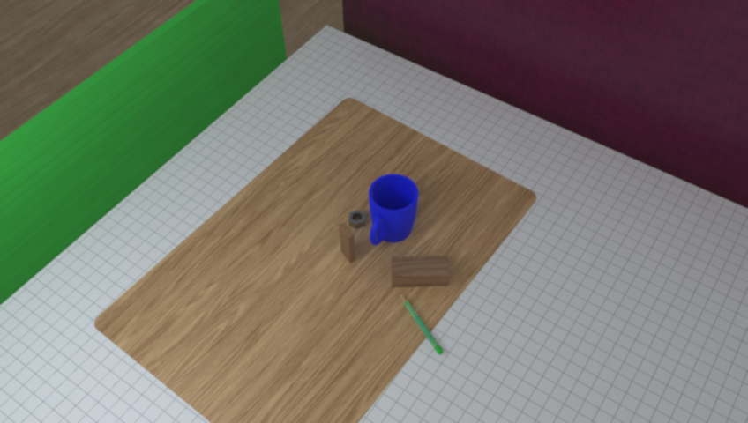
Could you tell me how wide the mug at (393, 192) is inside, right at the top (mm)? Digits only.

67

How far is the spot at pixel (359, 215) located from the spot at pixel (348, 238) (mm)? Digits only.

106

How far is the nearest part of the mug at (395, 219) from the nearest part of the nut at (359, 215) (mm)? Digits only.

12

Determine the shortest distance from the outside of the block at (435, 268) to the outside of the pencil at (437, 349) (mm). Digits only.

16

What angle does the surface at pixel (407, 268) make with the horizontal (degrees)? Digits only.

0

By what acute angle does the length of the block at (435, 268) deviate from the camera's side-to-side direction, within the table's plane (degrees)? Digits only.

1

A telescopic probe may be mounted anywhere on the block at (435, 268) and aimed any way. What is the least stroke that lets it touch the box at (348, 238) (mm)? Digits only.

56

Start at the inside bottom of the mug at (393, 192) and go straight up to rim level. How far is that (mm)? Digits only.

81

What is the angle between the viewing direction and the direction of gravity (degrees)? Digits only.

38

